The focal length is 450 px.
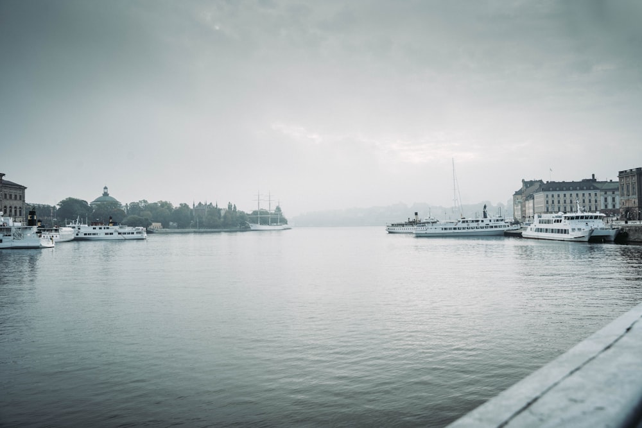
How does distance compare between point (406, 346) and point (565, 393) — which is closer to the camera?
point (565, 393)

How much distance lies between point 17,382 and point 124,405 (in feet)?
16.6

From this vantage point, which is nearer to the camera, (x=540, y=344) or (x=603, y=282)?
(x=540, y=344)

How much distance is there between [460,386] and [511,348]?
525 cm

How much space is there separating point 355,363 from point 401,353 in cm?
228

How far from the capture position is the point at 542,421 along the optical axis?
8.66 feet

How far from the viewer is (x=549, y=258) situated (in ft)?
205

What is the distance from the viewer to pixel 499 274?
4497 centimetres

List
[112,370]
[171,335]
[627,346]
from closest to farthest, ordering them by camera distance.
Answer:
[627,346], [112,370], [171,335]

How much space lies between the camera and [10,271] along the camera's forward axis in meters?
56.1

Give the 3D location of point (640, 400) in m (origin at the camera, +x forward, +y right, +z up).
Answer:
(2.95, 2.08, -1.22)

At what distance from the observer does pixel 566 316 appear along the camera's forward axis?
23859mm

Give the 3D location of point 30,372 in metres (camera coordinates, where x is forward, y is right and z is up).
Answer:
(16.47, -10.59, -5.78)

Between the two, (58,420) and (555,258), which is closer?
(58,420)

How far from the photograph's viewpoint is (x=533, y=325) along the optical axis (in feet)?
73.2

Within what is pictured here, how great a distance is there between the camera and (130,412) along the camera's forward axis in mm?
12875

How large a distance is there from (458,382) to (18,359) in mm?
16998

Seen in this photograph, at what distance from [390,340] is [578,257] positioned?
2081 inches

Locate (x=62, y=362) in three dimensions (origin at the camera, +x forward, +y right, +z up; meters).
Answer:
(17.56, -10.05, -5.79)

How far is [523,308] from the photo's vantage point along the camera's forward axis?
2645 centimetres

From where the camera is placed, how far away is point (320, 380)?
14922 mm

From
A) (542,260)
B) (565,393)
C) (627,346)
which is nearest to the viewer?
(565,393)

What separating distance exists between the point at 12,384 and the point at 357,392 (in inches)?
461
